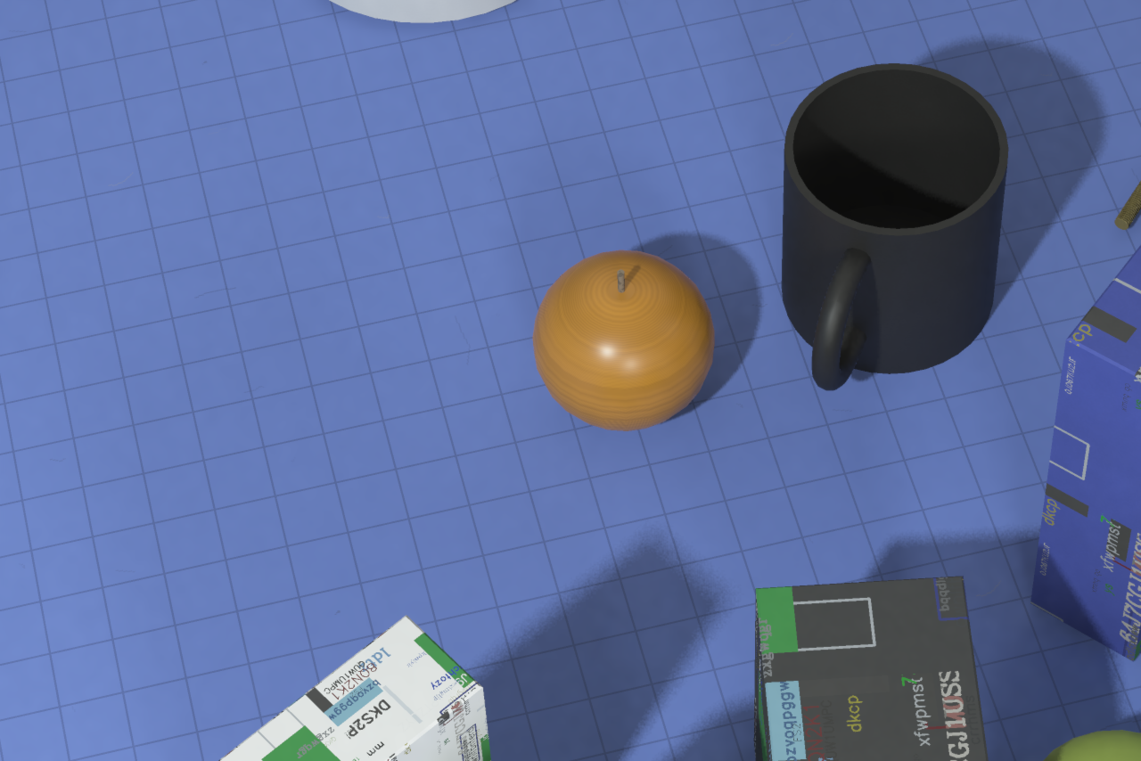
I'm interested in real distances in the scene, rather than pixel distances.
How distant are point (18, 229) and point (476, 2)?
0.661 feet

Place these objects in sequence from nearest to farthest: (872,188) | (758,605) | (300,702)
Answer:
(300,702), (758,605), (872,188)

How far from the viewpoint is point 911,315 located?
1221 mm

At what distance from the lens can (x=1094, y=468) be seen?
3.624ft

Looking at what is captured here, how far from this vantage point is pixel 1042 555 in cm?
116.2

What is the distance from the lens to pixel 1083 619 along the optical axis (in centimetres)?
117.5

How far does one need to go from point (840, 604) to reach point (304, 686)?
0.209 m

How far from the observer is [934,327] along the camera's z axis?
123.1 cm

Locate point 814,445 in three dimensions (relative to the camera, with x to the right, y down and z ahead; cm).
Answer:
(8.8, 2.4, 123.3)

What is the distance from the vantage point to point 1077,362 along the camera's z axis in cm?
106.8

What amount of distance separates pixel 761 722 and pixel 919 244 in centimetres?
19.2

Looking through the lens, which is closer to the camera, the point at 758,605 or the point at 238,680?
the point at 758,605

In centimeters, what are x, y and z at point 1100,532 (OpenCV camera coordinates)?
(17.5, 5.0, 112.9)

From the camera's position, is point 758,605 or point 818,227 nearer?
point 758,605

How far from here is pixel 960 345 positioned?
125.1 centimetres

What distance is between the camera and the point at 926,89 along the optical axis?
1.233m

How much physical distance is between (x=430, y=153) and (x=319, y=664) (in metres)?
0.231

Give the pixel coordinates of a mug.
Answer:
(894, 178)
